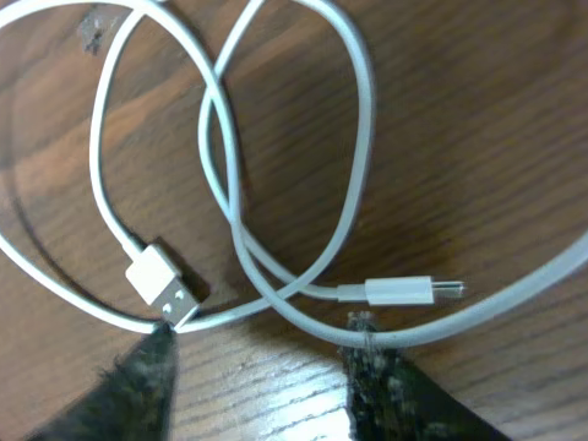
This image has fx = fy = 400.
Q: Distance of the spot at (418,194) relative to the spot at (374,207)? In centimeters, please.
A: 1.2 cm.
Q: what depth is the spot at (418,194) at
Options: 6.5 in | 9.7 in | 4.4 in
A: 4.4 in
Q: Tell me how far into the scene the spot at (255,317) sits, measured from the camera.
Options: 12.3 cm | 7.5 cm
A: 12.3 cm
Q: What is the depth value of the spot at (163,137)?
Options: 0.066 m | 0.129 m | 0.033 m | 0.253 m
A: 0.129 m
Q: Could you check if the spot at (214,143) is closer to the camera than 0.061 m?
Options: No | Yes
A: No
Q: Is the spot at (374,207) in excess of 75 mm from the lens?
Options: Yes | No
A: Yes
